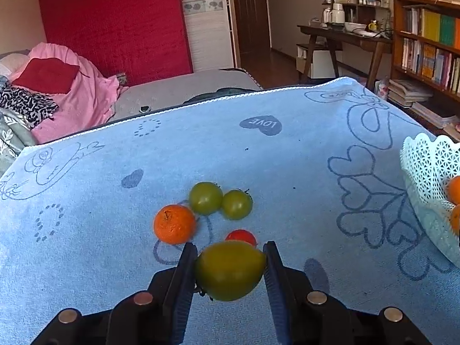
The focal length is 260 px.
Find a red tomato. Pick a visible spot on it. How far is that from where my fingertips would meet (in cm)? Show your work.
Where the fingertips would meet: at (229, 250), depth ~ 13.1 cm
Red tomato: at (237, 233), depth ~ 21.6 cm
Forward = object depth - fingertip depth = 21.6 - 13.1 = 8.5 cm
Right of the fingertips ~ 0.7 cm
Down from the fingertips ~ 0.7 cm
Distance = sqrt(forward**2 + right**2 + down**2) = sqrt(8.5**2 + 0.7**2 + 0.7**2) = 8.6 cm
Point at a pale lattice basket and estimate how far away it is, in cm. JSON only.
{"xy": [430, 163], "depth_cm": 23.8}
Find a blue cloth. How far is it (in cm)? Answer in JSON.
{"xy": [61, 233], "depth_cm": 25.3}
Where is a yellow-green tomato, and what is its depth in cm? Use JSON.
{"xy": [228, 269], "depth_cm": 10.2}
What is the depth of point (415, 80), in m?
1.36
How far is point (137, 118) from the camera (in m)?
0.51
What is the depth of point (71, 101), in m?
1.25
